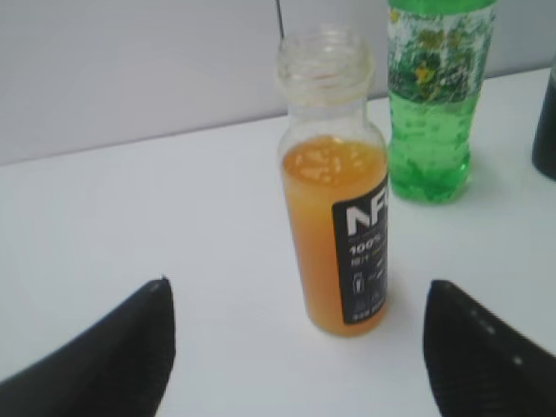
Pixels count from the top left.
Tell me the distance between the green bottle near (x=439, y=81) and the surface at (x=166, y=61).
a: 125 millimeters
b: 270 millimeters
b
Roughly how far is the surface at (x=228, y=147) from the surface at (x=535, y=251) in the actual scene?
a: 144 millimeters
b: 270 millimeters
b
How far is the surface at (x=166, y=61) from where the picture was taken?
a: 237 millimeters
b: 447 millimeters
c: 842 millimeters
b
